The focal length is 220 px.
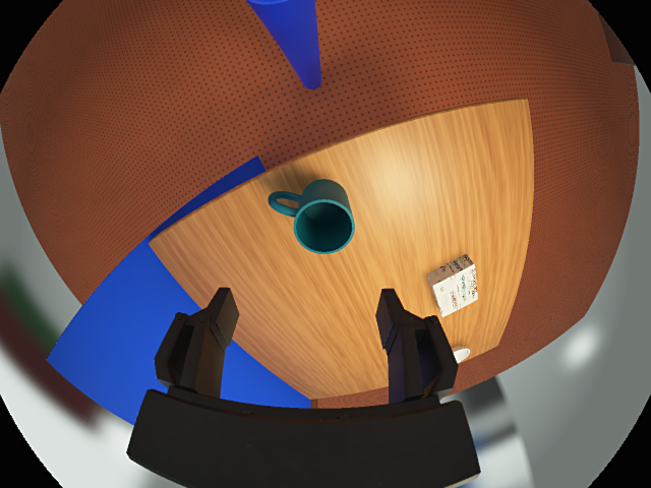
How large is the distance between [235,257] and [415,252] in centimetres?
29.7

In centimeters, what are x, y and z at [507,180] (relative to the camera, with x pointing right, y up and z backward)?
(29.9, 10.5, -27.2)

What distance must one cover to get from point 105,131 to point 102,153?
167mm

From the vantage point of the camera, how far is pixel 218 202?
297 mm

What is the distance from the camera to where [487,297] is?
414 millimetres

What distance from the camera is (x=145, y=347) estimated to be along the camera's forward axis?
25.8cm

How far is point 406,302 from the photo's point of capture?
1.335 ft

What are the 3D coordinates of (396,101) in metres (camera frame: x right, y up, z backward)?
(0.349, 0.706, -0.907)

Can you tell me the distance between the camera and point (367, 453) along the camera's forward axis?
45mm

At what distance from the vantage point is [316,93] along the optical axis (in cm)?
89.6

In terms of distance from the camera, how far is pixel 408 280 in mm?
376

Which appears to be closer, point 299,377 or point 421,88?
point 299,377

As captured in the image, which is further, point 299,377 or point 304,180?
point 299,377

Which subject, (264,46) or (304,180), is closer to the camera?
(304,180)

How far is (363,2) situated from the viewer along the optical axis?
2.011ft

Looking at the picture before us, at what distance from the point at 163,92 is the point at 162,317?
1267 mm

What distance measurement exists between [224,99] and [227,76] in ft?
0.404
